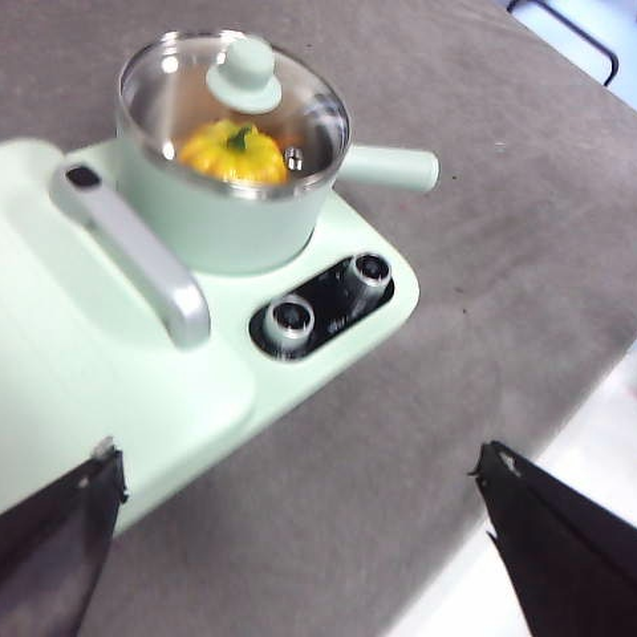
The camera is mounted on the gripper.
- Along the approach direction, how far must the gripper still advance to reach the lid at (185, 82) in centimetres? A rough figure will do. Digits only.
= 33
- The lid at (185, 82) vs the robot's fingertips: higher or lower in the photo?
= higher
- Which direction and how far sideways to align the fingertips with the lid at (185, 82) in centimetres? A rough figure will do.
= left: 8
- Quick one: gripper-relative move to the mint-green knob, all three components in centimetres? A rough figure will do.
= left: 4, up: 8, forward: 30
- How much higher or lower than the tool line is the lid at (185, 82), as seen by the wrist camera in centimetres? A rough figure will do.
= up: 8
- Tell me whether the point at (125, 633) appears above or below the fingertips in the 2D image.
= below
